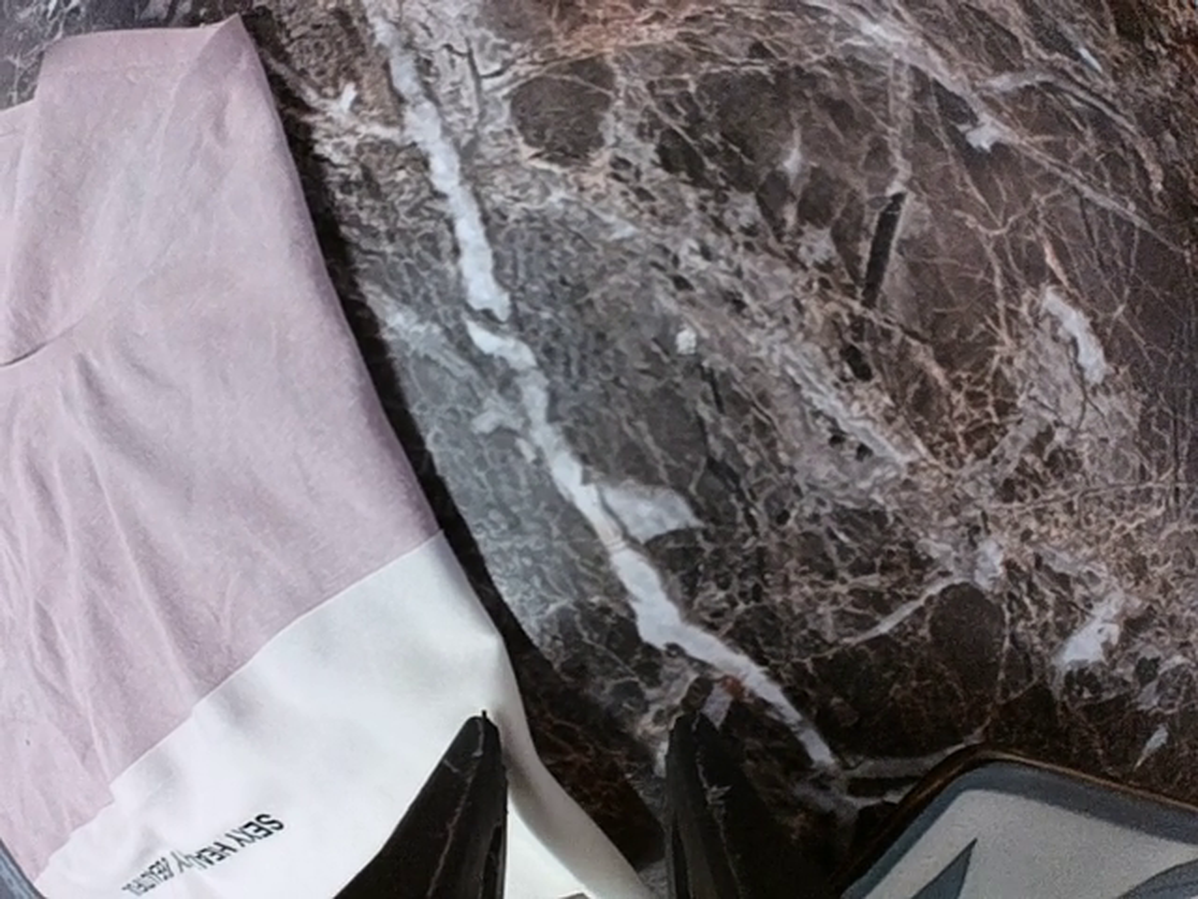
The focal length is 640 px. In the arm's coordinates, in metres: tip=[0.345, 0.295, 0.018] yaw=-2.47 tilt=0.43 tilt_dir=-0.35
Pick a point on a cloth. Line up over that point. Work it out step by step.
Cloth: pixel (251, 647)
Spot straight below the gripper: (590, 759)
Error right in the image: about -0.070 m
Error up in the image: about 0.011 m
Image right, in the arm's axes = (cos(yaw), sin(yaw)) = (cos(-2.47), sin(-2.47)) = (-0.783, -0.622)
Image up, in the arm's axes = (-sin(yaw), cos(yaw)) = (0.622, -0.783)
Move = error right * image right + error up * image up = -0.070 * (-0.783, -0.622) + 0.011 * (0.622, -0.783) = (0.062, 0.035) m
New position = tip + move = (0.345, 0.295) + (0.062, 0.035) = (0.407, 0.330) m
Length of the move = sqrt(0.062^2 + 0.035^2) = 0.071 m
Lined up before the move (within 0.02 m)? 0.071 >= 0.02, so no
